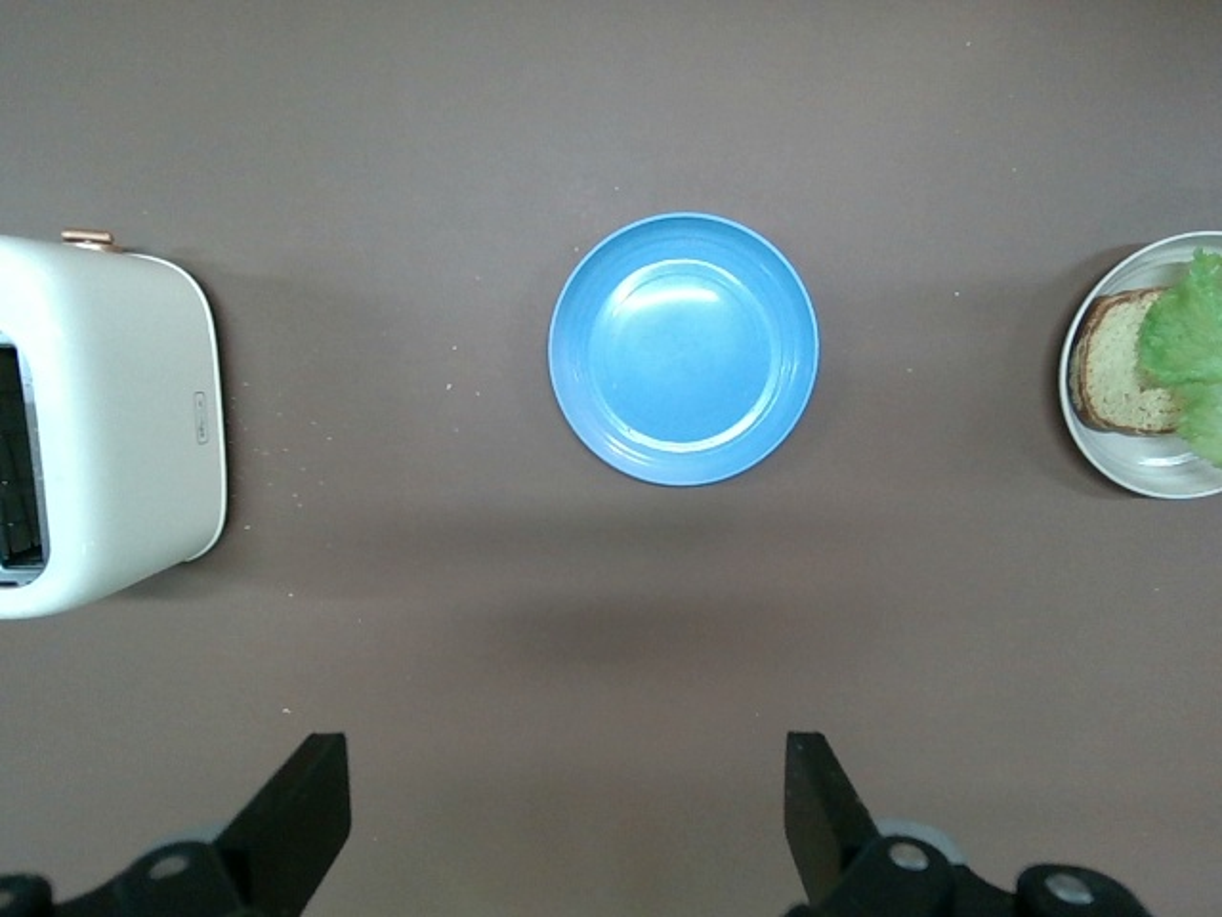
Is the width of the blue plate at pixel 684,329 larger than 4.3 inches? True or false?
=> True.
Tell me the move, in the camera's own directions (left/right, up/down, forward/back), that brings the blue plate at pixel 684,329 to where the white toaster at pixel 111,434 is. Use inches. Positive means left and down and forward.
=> [13.9, 3.3, -4.8]
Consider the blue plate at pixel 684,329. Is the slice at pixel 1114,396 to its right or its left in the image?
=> right
